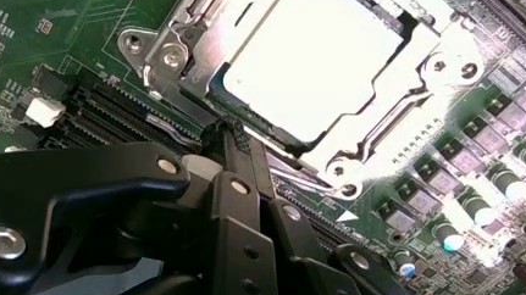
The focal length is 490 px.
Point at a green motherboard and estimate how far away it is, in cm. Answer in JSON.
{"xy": [29, 6], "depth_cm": 15.0}
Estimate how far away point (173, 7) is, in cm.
14.9
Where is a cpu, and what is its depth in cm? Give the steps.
Pixel: (322, 61)
Opposite edges: (268, 121), (358, 4)
Size in the image = sqrt((358 - 268)^2 + (121 - 4)^2) = 148 px
Actual size: about 4.4 cm
Depth = focal length * actual size / size in the image = 490 * 4.4 / 148 = 14.6 cm
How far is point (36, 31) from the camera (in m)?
0.154
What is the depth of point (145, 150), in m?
0.118
